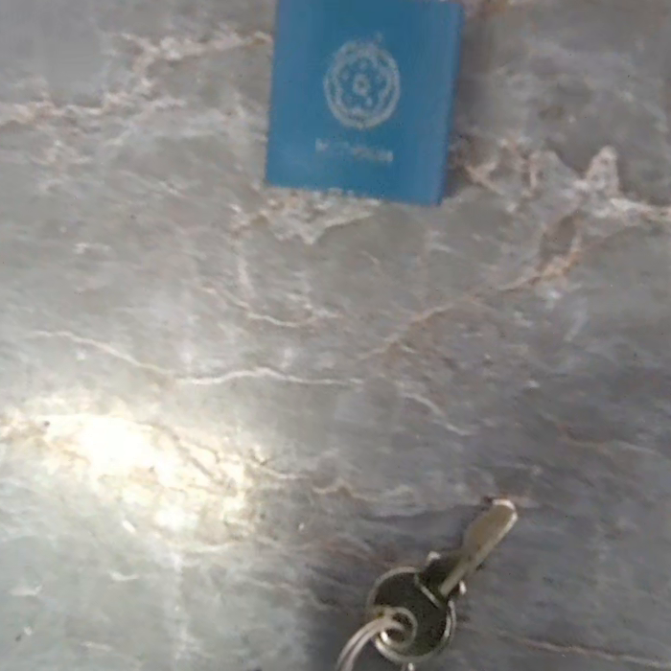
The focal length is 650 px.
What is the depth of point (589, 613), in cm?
10.5
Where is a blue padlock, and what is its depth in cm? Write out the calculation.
Location: (365, 46)
Endpoints: (277, 7), (461, 27)
Apparent size = √((461 − 277)² + (27 − 7)²) = 185 px
Physical size ≈ 2.4 cm
Distance = focal length × physical size / apparent size = 650 × 2.4 / 185 = 8.4 cm
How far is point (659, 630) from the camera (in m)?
0.10
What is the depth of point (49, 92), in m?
0.10
